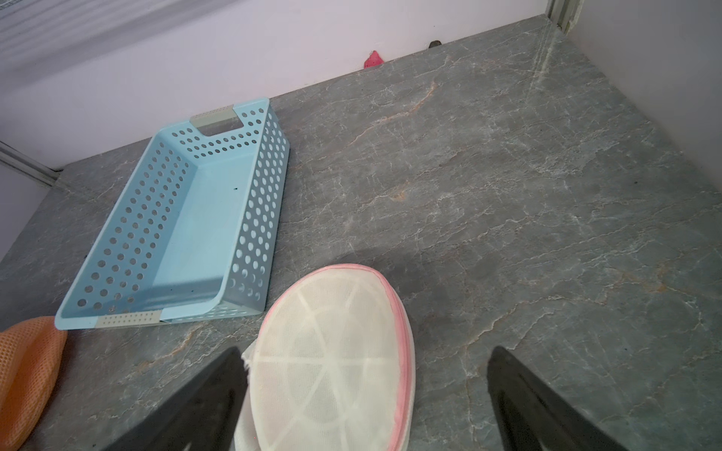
distance gripper fingertips→the blue basket at (250, 241)? (in inches)
=> approx. 9.3in
